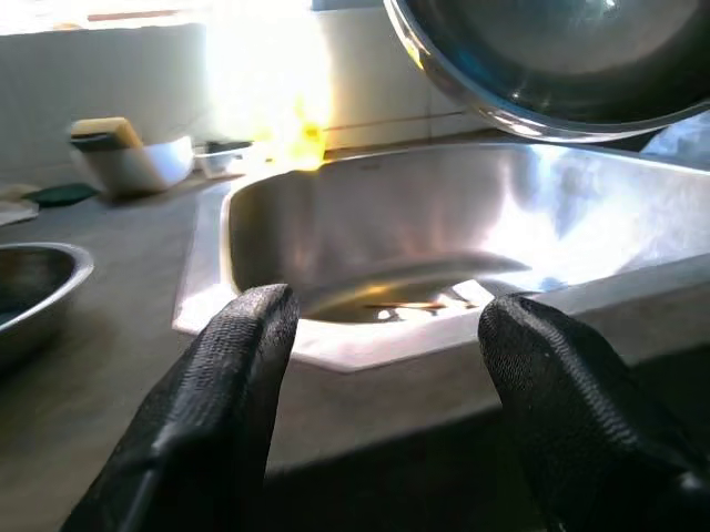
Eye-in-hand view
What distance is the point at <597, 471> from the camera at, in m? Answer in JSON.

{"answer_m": 0.061}

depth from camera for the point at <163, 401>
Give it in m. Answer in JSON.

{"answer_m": 0.062}

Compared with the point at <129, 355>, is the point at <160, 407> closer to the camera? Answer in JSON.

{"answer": true}

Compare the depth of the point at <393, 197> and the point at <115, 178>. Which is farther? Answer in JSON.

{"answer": "point at <393, 197>"}

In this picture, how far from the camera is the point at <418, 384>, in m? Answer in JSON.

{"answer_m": 0.165}

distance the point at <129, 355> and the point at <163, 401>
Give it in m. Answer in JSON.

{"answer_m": 0.166}

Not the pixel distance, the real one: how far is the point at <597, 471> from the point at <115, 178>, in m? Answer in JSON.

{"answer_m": 0.581}

